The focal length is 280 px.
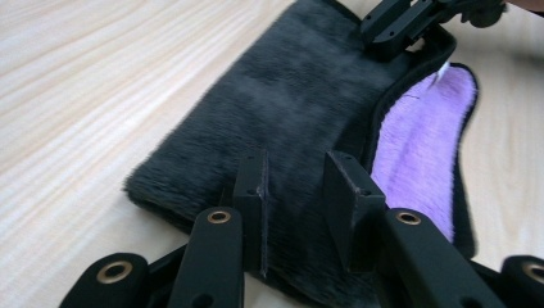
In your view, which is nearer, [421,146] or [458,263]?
[458,263]

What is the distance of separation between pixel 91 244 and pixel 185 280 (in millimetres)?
95

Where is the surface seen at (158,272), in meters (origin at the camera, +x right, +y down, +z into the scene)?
(-0.026, 0.027, 0.064)

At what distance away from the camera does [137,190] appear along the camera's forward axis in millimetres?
129

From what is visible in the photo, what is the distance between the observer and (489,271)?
0.063 metres

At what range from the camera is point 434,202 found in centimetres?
16.2

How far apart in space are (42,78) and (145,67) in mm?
57

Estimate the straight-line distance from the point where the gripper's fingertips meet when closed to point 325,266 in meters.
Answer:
0.038

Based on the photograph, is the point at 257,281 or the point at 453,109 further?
the point at 453,109

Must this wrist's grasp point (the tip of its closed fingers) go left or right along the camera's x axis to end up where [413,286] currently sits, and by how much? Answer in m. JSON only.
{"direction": "right", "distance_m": 0.018}

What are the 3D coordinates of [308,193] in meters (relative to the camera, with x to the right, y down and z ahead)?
(0.018, 0.019, 0.139)

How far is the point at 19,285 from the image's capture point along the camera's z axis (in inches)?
4.30

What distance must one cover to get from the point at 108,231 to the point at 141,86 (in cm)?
9.1

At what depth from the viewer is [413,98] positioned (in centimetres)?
20.3

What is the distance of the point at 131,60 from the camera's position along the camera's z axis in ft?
0.601

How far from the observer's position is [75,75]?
168 millimetres

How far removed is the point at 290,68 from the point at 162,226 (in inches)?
5.21

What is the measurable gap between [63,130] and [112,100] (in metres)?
0.030

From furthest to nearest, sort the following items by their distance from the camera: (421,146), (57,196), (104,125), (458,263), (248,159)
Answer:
1. (421,146)
2. (104,125)
3. (57,196)
4. (248,159)
5. (458,263)

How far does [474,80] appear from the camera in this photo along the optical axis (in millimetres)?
242

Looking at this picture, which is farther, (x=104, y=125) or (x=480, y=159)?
(x=480, y=159)

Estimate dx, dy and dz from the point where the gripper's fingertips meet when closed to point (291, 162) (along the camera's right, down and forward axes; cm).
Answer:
(0.1, -0.3, 4.1)

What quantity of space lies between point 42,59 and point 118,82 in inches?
1.89

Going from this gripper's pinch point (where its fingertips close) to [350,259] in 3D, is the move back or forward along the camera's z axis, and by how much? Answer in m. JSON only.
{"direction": "back", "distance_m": 0.034}

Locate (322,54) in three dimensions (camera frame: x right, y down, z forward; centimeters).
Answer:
(3.9, -7.7, 21.4)

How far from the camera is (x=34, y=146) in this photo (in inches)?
5.50

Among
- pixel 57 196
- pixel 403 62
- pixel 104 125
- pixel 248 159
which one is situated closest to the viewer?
pixel 248 159
